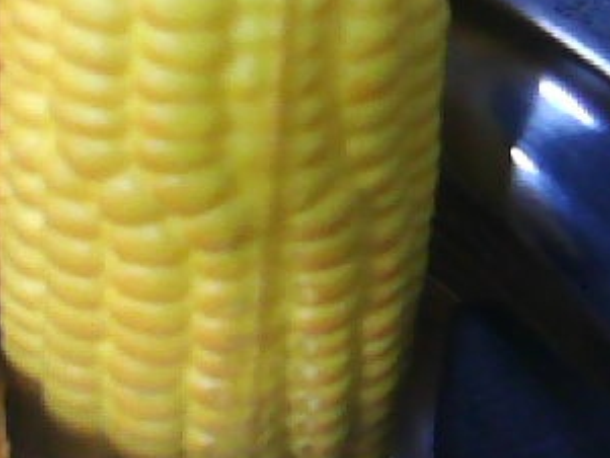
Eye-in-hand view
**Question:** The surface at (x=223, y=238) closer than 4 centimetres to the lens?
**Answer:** no

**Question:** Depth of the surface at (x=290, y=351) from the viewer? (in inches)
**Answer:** In this image, the depth of the surface at (x=290, y=351) is roughly 3.8 inches.

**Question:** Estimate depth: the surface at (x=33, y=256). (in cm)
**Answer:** The surface at (x=33, y=256) lies at roughly 9.5 centimetres from the camera.

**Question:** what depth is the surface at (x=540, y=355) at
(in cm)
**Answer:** Relative to the camera, the surface at (x=540, y=355) sits at a depth of 10.2 centimetres.

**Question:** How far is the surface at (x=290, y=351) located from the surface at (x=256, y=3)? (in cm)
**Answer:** The Euclidean distance from the surface at (x=290, y=351) to the surface at (x=256, y=3) measures 3.5 centimetres.

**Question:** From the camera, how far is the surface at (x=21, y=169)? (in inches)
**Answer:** The z-distance from the camera to the surface at (x=21, y=169) is 3.6 inches.

